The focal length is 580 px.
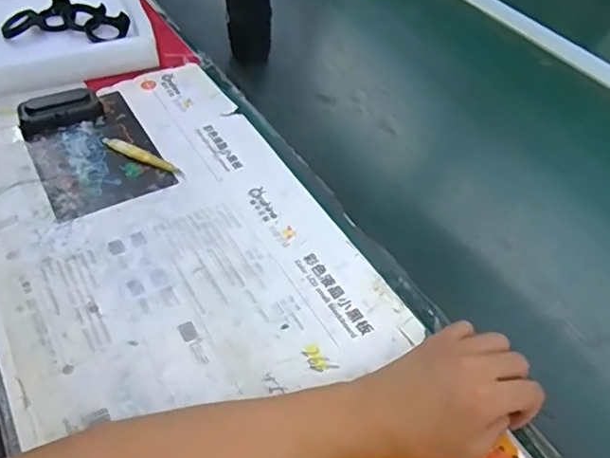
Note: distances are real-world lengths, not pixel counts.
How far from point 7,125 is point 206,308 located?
0.403m

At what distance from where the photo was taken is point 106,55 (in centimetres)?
80.9

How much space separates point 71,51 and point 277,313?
1.697ft

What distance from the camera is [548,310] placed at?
2.024 ft

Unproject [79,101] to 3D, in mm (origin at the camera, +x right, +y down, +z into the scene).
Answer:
(-301, -169, 741)

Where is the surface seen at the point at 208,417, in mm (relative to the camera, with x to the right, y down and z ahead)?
(-72, 138, 426)

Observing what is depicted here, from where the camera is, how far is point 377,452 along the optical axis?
447 millimetres

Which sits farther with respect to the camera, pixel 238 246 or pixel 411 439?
pixel 238 246

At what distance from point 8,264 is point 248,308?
25.8 cm

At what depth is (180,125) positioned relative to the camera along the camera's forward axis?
0.758 metres

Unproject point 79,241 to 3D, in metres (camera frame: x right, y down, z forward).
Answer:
(-0.246, 0.013, 0.610)

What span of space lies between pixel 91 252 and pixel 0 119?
0.285 meters

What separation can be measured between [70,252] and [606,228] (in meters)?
0.826

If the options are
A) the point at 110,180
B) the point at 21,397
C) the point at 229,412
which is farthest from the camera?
the point at 110,180

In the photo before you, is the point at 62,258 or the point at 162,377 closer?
the point at 162,377

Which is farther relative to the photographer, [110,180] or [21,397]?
[110,180]

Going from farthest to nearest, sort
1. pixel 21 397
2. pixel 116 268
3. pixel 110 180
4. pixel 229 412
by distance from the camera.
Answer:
pixel 110 180 > pixel 116 268 > pixel 21 397 > pixel 229 412

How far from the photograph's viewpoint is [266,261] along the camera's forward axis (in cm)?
61.8

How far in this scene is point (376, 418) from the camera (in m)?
0.442

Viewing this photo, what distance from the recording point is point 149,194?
66.8 centimetres

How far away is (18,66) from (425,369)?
0.674m

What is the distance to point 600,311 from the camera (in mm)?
1008

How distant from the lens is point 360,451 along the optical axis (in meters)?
0.444
